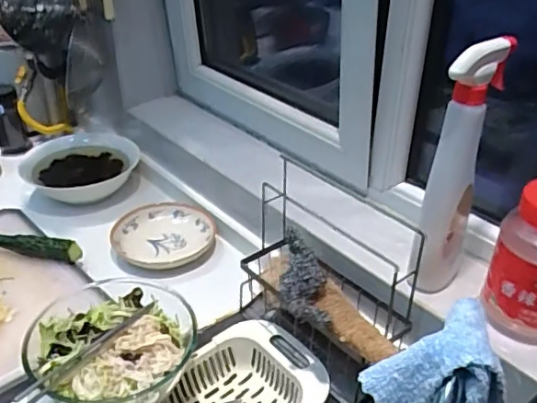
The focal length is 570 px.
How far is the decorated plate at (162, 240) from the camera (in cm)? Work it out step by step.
Edges: (110, 243), (216, 226)
Real size ≈ 19.1 cm
Size in the image = sqrt((216 - 110)^2 + (243 - 226)^2) = 107 px
Depth = focal length * real size / size in the image = 570 * 19.1 / 107 = 101.7 cm
